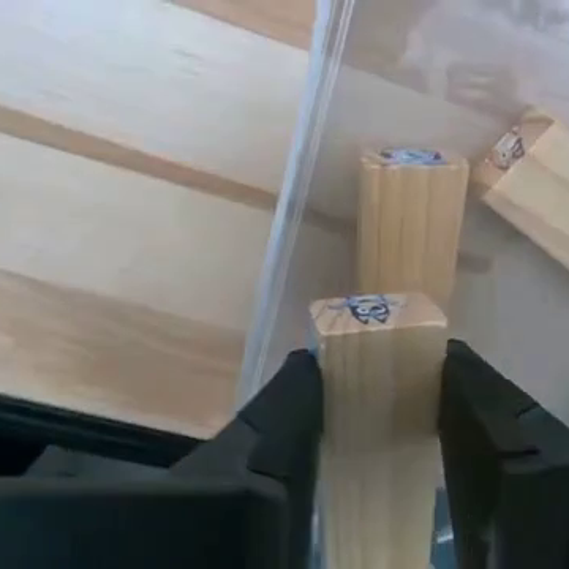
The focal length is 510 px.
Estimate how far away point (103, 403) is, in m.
0.197
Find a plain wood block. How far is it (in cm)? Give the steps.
Location: (413, 190)
Edge pixels: (359, 220), (458, 232)
Size in pixels = √((458 - 359)² + (232 - 220)²) = 100 px
Real size ≈ 2.3 cm
Depth = focal length · real size / size in pixels = 510 · 2.3 / 100 = 11.7 cm
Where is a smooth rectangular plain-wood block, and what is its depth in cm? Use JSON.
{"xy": [553, 190], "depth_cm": 13.6}
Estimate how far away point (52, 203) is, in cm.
15.2
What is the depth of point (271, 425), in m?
0.071
